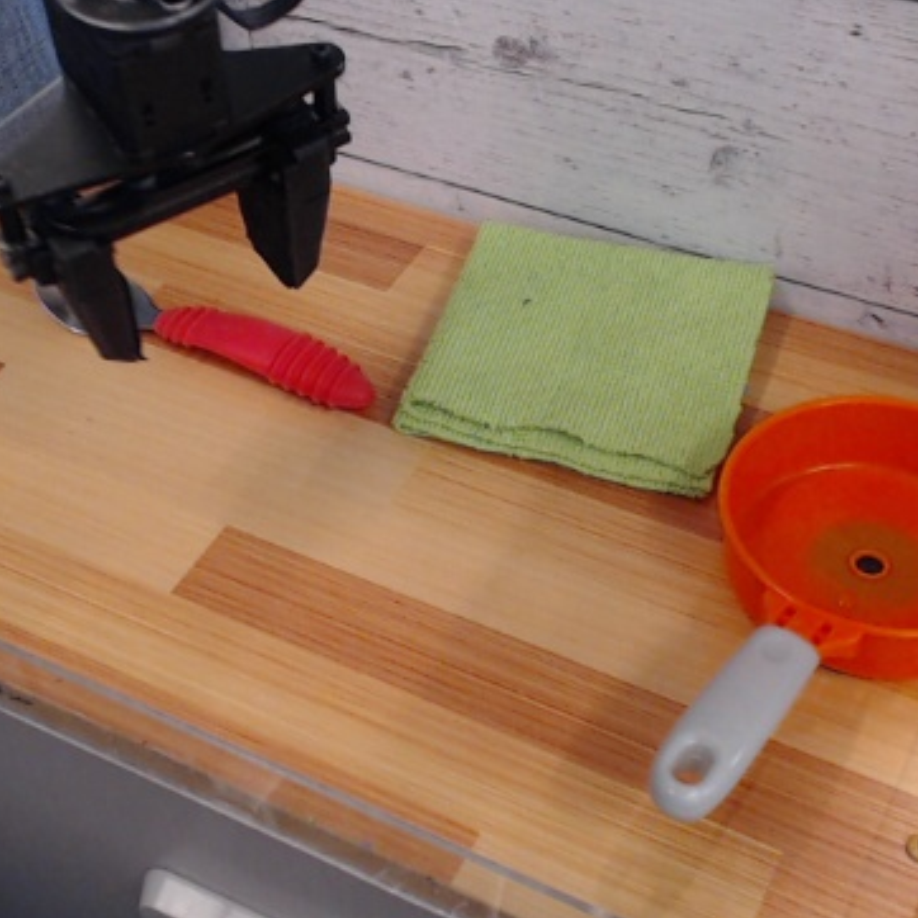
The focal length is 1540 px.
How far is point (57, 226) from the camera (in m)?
0.389
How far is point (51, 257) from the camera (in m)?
0.388
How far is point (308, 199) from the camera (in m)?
0.421
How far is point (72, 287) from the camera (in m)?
0.395
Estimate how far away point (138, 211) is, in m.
0.403
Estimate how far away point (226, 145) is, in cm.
41.2
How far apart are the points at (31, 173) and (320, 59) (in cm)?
8.2
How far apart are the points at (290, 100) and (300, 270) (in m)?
0.052
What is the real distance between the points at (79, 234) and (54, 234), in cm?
0.6
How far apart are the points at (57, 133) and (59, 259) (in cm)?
3.2
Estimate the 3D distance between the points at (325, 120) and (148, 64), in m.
0.067
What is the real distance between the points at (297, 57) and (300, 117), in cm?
1.6
